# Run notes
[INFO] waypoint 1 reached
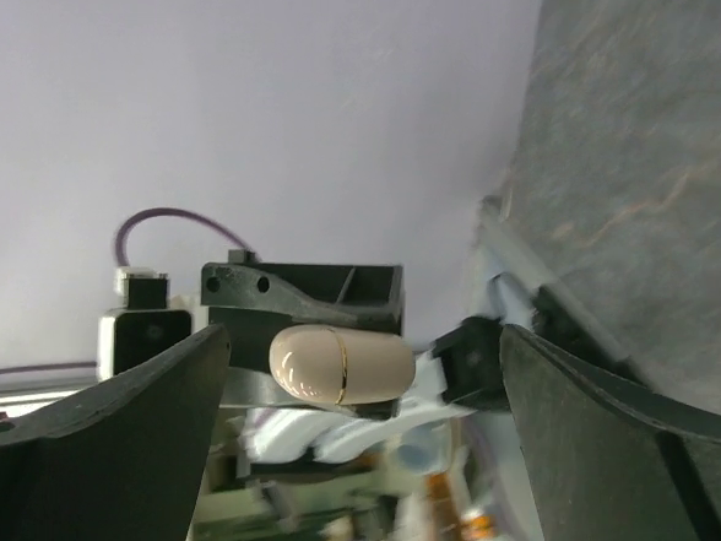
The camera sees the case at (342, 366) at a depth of six inches.
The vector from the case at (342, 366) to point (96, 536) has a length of three inches.
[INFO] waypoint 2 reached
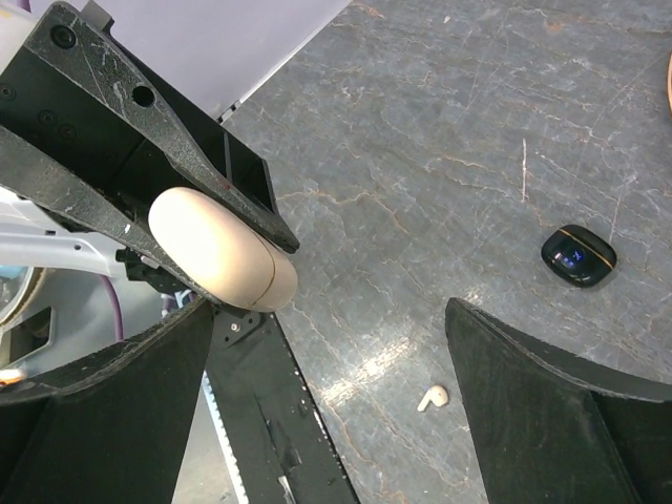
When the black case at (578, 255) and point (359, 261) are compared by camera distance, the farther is point (359, 261).
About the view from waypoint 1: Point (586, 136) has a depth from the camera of eighteen inches.
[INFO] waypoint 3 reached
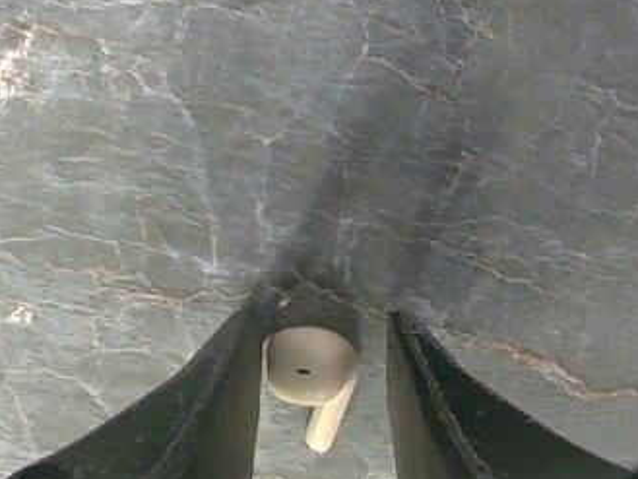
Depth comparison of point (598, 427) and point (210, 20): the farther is point (598, 427).
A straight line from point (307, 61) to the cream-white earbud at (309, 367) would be two inches long.
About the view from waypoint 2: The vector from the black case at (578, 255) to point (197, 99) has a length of twenty-four inches.
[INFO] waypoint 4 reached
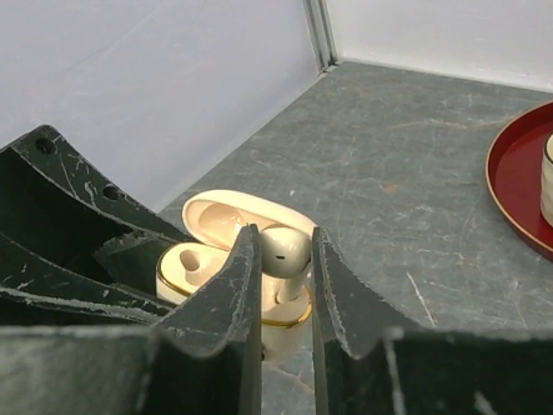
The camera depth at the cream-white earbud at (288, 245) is five inches.
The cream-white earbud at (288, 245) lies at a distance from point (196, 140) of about twenty-seven inches.
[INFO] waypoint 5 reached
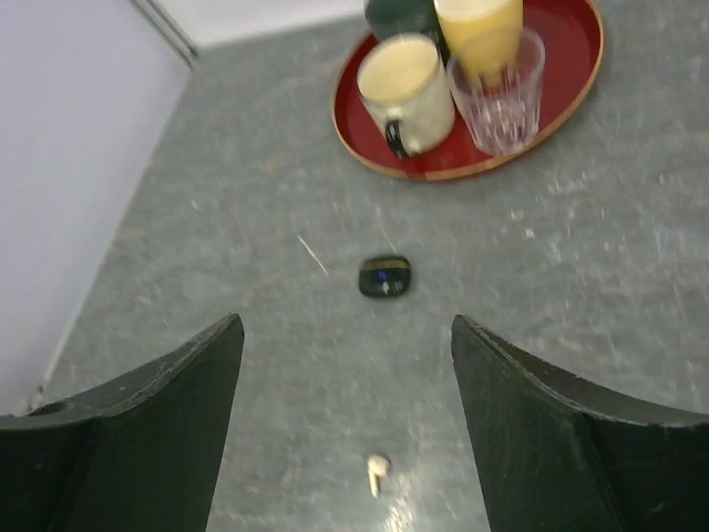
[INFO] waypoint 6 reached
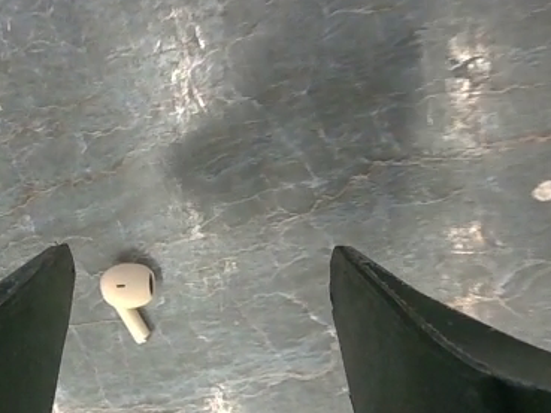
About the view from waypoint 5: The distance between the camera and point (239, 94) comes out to twenty-seven inches.
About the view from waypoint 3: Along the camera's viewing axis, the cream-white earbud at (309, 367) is six inches out.
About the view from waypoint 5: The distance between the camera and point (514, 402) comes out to four inches.
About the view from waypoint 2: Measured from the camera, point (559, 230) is fourteen inches away.
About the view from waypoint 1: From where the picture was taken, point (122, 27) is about twenty-one inches away.
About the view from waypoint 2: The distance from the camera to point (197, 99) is twenty-seven inches.
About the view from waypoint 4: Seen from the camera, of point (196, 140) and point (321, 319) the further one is point (196, 140).
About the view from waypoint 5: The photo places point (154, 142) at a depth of twenty-nine inches.
